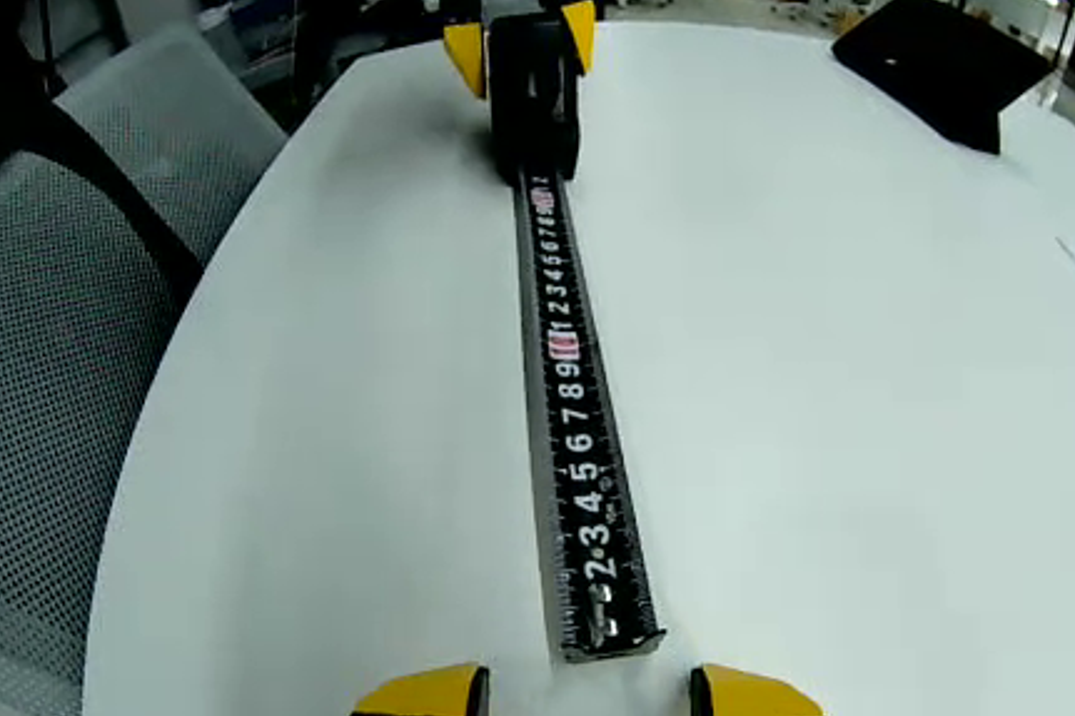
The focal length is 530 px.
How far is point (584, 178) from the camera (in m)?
0.27
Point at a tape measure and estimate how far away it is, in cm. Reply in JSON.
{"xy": [602, 607], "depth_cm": 12.9}
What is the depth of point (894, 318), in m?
0.21
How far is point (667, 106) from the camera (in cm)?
32.7
